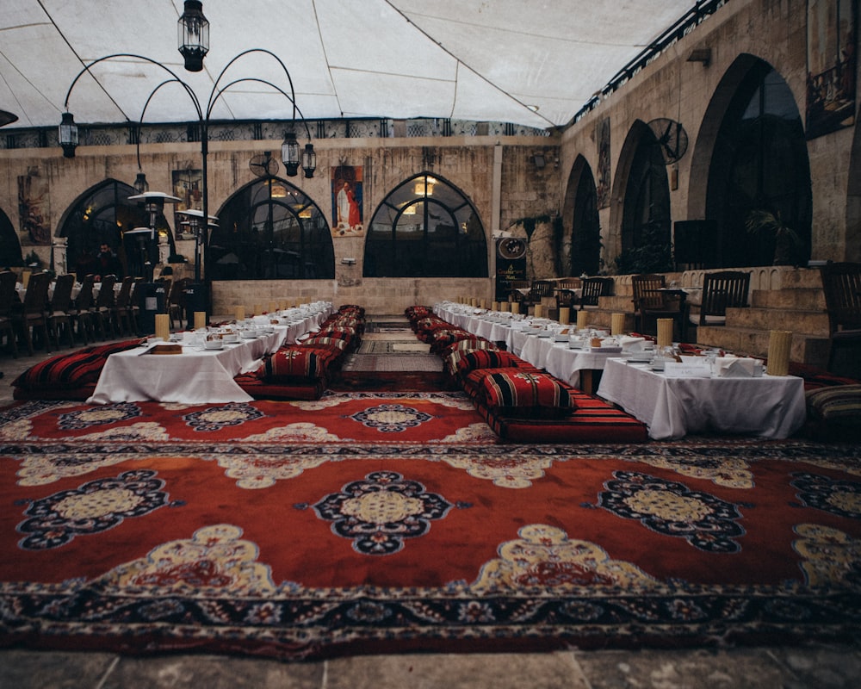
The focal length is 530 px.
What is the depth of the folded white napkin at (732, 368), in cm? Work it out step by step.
Endpoints: (714, 365), (755, 368)
Physical size ≈ 23.7 cm
Apparent size = sqrt((755 - 714)^2 + (368 - 365)^2) = 41 px
Distance from the camera = focal length * physical size / apparent size = 530 * 23.7 / 41 = 306.4 cm
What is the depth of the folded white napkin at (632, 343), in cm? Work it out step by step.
Endpoints: (620, 343), (646, 343)
Physical size ≈ 18.2 cm
Apparent size = 646 - 620 = 26 px
Distance from the camera = focal length * physical size / apparent size = 530 * 18.2 / 26 = 371.0 cm
